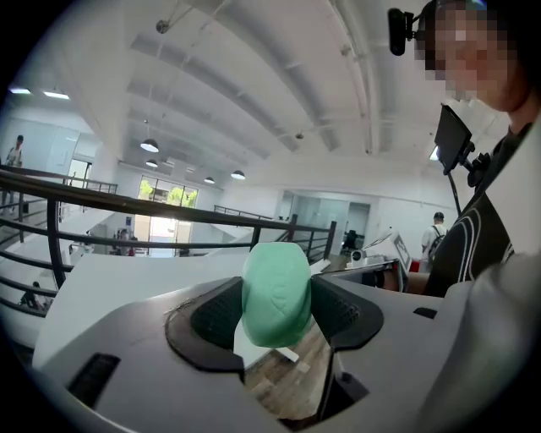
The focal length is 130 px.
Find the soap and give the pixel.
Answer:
(276, 293)

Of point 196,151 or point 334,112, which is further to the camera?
point 196,151

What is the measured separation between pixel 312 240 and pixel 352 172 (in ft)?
9.793

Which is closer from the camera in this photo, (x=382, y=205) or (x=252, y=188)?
(x=382, y=205)

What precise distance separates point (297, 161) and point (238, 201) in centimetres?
385.4

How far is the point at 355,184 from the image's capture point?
12.307 feet

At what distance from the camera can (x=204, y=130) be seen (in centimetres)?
407.1

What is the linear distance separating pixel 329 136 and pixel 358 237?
5.343 meters

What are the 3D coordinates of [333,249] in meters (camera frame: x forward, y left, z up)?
(5.843, -2.878, -1.620)

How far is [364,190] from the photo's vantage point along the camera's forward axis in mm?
3568

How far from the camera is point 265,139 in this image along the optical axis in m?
4.701

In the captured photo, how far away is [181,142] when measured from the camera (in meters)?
4.676

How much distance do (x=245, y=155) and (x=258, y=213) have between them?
302.5 centimetres

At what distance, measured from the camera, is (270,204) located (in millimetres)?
5859

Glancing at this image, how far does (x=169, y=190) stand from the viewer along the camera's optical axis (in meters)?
6.076

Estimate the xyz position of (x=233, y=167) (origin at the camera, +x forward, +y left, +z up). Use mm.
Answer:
(7093, 2402, 2839)

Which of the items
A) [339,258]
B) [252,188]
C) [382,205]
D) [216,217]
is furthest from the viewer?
[252,188]

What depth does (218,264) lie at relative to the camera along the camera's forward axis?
0.706 m
